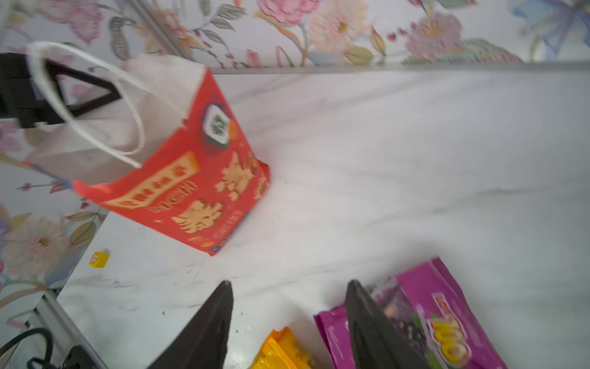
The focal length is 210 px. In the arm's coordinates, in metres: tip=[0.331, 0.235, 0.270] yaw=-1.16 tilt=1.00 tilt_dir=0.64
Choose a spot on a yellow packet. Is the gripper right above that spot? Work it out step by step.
Yellow packet: at (281, 354)
Spot straight below the gripper: (347, 297)
Offset right in the image ~ -0.078 m
Offset up in the image ~ -0.058 m
Image right, in the arm's axes = (cos(yaw), sin(yaw)) = (cos(-1.16), sin(-1.16)) = (0.399, -0.917)
Image up, in the arm's axes = (-sin(yaw), cos(yaw)) = (0.917, 0.399)
Move = offset right * image right + offset up * image up = -0.078 * (0.399, -0.917) + (-0.058) * (0.917, 0.399) = (-0.084, 0.048) m
Target = tip + move = (0.331, 0.235) + (-0.084, 0.048) = (0.247, 0.283) m
Length of the move = sqrt((-0.084)**2 + 0.048**2) = 0.097 m
Lined up (within 0.02 m)? 0.097 >= 0.02, so no
